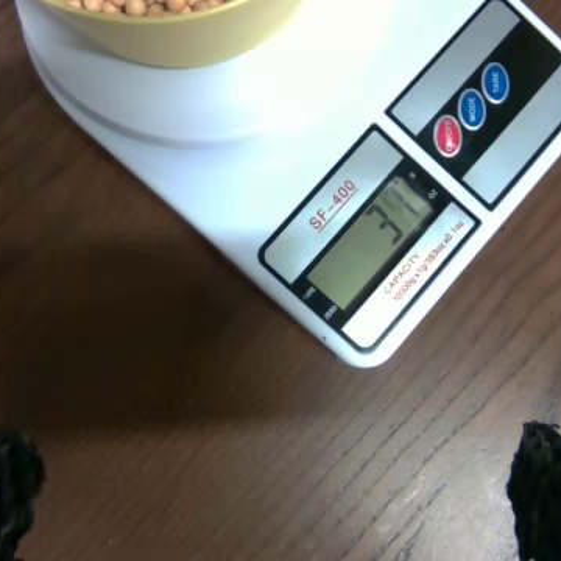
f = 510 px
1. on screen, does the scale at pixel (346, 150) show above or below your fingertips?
above
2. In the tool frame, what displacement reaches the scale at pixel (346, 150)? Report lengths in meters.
0.025 m right, 0.033 m up and 0.119 m forward
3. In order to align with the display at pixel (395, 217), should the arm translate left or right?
right
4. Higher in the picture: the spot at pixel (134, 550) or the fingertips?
the fingertips
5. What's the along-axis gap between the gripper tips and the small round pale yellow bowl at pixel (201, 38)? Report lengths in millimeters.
approximately 88 mm
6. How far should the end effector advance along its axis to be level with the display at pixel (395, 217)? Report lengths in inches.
approximately 4.3 in
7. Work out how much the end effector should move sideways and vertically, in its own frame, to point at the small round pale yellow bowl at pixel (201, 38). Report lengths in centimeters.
2.1 cm left and 7.1 cm up
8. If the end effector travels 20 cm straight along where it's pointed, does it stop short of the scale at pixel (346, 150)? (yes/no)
no
